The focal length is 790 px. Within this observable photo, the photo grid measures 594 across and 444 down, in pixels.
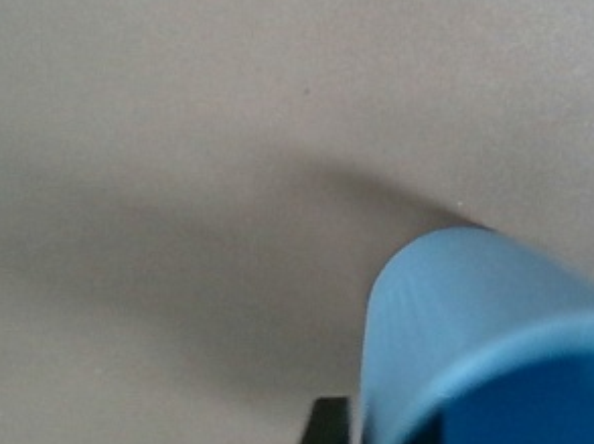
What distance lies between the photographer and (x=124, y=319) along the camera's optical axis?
23.4 cm

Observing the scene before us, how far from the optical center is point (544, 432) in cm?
20.7

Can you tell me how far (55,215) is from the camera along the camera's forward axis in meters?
0.225

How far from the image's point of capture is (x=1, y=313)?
23.5 centimetres

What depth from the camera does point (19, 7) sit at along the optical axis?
0.682ft

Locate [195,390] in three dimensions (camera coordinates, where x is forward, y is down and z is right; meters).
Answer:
(0.241, 0.049, -0.029)

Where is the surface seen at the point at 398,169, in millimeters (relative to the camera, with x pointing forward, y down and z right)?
(219, -15, 29)

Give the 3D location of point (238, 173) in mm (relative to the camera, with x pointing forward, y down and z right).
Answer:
(220, -14, -15)

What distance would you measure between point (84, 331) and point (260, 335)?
0.049 meters

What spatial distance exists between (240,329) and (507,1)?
120mm

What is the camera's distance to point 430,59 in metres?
0.209

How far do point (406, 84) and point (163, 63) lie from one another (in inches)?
2.53

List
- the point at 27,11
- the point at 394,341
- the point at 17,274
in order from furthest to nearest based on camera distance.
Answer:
the point at 17,274 → the point at 27,11 → the point at 394,341

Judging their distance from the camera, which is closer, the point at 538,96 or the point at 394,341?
the point at 394,341

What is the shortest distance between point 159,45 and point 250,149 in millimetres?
36

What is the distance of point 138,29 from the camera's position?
8.22 inches

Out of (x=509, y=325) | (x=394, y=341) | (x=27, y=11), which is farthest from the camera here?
(x=27, y=11)

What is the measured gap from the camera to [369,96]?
0.698ft

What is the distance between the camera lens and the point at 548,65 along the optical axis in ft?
0.685

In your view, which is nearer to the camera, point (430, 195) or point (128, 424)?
point (430, 195)

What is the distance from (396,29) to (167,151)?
0.229ft

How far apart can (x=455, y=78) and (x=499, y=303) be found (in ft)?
0.239

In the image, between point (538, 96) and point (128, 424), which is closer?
point (538, 96)
